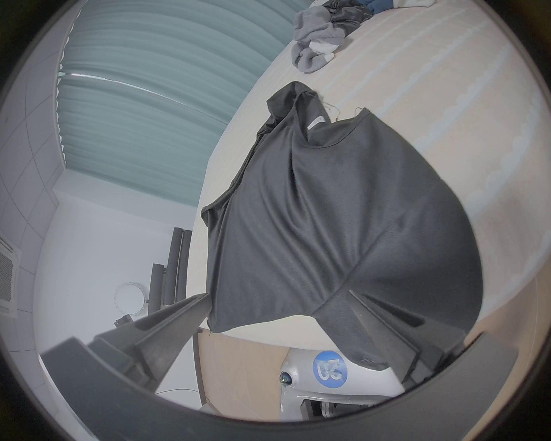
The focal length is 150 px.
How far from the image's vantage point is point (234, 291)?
0.30 m

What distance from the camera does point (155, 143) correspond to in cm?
135.9

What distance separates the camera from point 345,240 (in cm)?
14.5

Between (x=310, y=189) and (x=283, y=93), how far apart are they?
223 millimetres

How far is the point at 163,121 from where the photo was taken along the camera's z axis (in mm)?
1174

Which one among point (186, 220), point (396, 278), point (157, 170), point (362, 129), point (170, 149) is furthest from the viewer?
point (186, 220)

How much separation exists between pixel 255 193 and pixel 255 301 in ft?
0.71

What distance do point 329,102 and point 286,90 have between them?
0.10 metres

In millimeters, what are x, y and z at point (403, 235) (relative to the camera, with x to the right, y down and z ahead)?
(109, 13, 102)

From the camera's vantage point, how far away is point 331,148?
18.6cm

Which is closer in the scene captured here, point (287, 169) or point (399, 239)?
point (399, 239)

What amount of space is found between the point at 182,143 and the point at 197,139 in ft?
0.67

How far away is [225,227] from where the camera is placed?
421 mm

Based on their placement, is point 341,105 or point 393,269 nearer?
point 393,269

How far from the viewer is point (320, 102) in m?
0.22

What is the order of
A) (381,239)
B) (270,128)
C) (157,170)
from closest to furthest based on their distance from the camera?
(381,239), (270,128), (157,170)

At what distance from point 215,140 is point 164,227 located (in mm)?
1612

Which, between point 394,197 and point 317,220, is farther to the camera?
point 317,220

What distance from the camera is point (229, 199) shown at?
45.0 centimetres

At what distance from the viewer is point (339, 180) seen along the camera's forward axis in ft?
0.55

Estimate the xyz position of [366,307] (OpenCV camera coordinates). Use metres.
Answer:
(0.050, 0.047, 0.066)

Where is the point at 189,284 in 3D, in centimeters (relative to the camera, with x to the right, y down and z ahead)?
(-46.6, 34.5, 70.2)

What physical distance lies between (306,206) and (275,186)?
0.10 m
